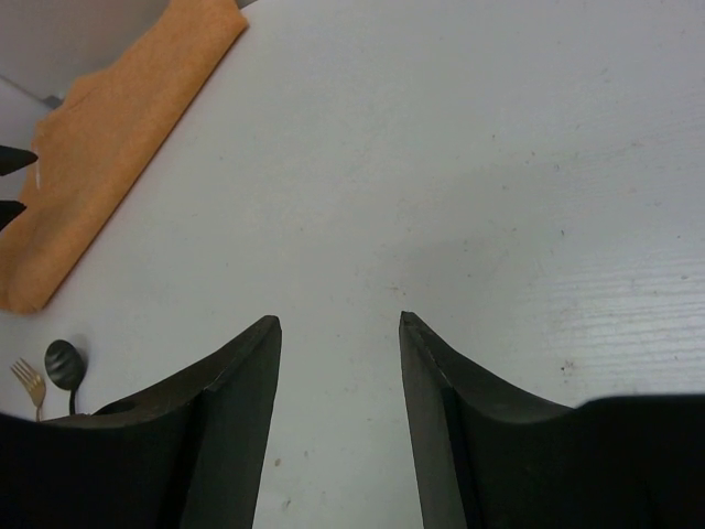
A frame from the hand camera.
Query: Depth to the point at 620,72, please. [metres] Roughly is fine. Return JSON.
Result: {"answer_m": 0.27}
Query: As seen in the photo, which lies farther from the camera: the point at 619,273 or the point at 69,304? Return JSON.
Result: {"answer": "point at 69,304"}
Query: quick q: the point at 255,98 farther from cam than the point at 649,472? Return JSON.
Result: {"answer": true}
